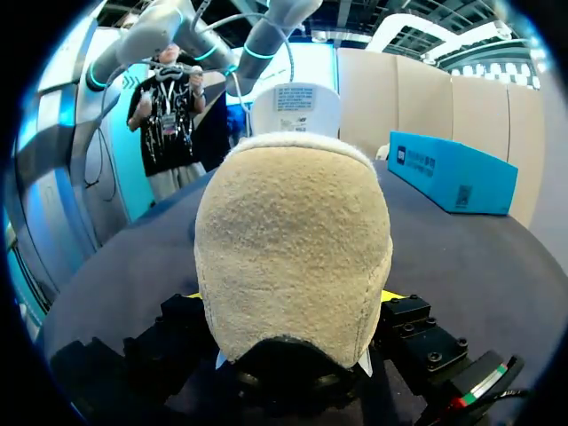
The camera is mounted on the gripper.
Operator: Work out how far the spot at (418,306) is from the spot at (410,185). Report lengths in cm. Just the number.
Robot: 47.0
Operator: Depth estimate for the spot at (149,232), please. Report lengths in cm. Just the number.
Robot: 24.3
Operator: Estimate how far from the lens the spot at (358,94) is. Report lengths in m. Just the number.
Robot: 1.522
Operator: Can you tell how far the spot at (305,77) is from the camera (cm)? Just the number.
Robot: 136.7
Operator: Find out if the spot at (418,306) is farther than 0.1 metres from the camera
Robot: no
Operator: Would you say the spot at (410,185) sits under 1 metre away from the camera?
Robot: yes
